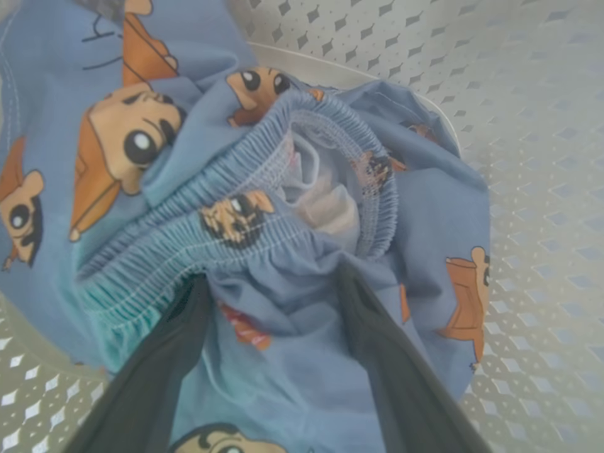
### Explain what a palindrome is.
A palindrome is a word or phrase that reads the same forwards and backwards, such as "level".

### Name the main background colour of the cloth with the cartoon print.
Light blue

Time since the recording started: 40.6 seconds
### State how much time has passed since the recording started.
40.6 seconds have passed since the recording started.

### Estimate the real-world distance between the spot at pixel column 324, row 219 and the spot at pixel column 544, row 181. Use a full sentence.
The distance from the spot at pixel column 324, row 219 to the spot at pixel column 544, row 181 is 8.8 centimetres.

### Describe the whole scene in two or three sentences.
A crumpled piece of blue fabric with a gathered elastic edge and printed orange-brown cartoon animals lies in a pale perforated basket. Two dark gripper fingers reach in from the bottom of the view. Some lighter cloth shows through the gathered opening.

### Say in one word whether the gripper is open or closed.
Open

